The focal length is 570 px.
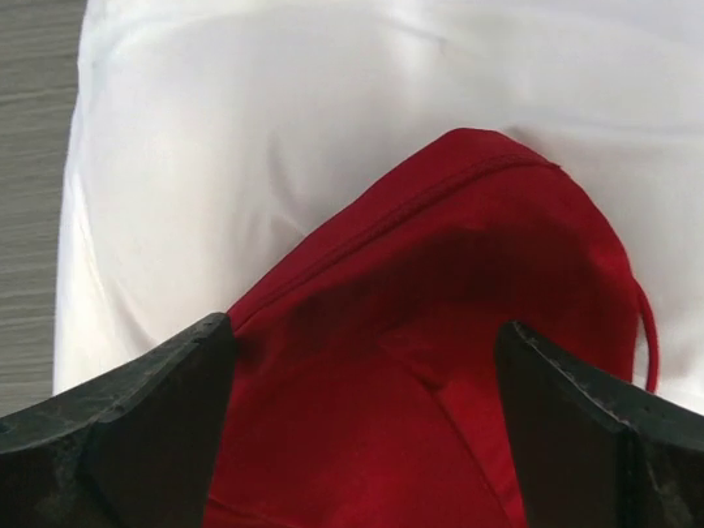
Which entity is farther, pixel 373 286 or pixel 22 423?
pixel 373 286

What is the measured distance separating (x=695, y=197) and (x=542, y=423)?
76mm

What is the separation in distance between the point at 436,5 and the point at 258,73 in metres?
0.054

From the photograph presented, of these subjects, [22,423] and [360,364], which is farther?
[360,364]

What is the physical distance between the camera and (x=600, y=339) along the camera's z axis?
0.147 meters

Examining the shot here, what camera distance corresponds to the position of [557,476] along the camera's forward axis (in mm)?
99

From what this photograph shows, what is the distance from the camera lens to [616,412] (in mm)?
82

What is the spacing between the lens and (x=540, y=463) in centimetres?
11.0

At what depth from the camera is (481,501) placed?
167mm

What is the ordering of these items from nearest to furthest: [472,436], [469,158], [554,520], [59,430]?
1. [59,430]
2. [554,520]
3. [469,158]
4. [472,436]

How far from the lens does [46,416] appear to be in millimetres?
84

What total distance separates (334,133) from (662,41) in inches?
3.48

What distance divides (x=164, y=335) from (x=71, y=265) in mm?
42

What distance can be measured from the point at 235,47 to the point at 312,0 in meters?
0.027

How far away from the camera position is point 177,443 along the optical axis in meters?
0.109

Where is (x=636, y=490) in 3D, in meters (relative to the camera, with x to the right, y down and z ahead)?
(0.036, 0.029, 0.069)

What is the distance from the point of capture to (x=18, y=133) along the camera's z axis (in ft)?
0.922

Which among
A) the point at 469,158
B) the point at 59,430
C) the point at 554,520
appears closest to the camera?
the point at 59,430

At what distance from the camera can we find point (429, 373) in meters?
0.161

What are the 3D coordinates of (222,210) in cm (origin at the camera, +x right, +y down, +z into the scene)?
(-3.7, -1.5, 16.4)

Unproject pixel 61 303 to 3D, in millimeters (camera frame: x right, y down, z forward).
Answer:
(-100, 13, 198)

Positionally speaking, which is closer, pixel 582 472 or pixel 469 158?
pixel 582 472

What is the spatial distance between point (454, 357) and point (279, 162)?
74 millimetres
